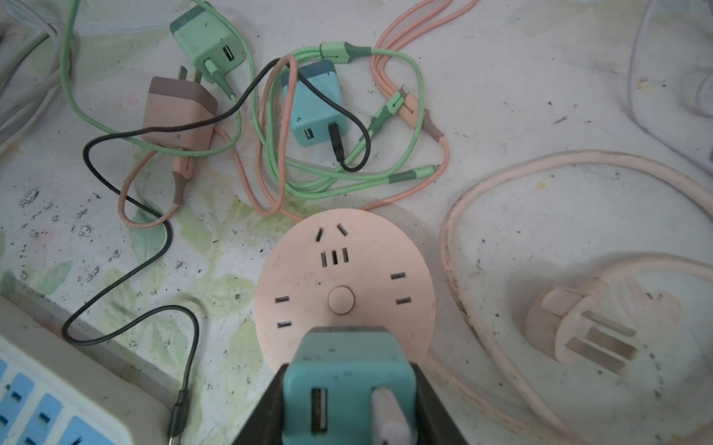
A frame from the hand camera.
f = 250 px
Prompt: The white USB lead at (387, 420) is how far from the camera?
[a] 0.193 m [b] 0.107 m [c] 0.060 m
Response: [c]

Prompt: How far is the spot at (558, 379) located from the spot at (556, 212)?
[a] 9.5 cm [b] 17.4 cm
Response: [a]

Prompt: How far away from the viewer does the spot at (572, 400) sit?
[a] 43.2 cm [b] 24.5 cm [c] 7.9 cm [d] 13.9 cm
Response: [d]

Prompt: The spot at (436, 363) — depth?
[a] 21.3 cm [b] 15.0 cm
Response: [b]

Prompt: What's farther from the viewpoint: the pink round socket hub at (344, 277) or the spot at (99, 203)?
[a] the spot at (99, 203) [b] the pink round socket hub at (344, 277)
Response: [a]

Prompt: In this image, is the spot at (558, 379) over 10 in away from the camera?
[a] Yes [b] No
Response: [b]

